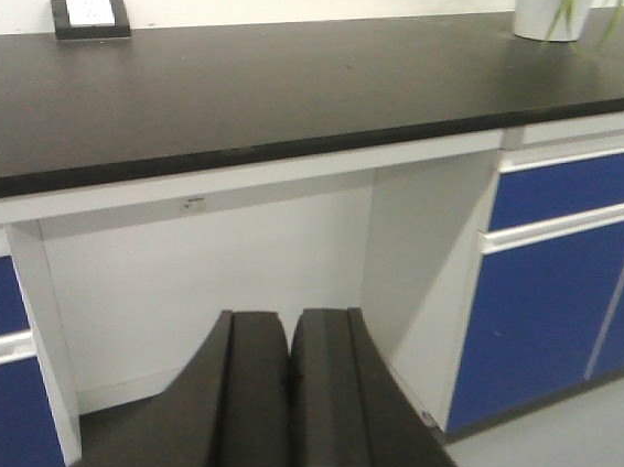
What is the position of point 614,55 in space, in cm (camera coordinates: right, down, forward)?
(61.9, -36.6, 113.3)

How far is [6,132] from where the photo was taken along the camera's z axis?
648 millimetres

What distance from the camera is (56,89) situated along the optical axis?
0.795 metres

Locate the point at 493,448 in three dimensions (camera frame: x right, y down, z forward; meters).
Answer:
(0.393, 0.468, 1.231)

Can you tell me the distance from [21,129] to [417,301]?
81.3 centimetres

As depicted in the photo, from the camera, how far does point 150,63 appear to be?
0.951 m

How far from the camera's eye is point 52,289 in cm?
101.7

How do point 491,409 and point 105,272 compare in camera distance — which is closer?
point 105,272

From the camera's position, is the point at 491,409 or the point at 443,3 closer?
the point at 491,409

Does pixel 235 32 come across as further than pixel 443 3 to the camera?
No

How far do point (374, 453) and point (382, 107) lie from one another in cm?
75.8

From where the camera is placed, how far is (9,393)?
0.701 metres

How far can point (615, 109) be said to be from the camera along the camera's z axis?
0.879 meters

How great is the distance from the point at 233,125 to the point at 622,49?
0.946 metres

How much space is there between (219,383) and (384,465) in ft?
0.103

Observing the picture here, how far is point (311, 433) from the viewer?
0.081m

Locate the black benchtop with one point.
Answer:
(282, 79)

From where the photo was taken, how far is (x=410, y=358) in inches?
48.65
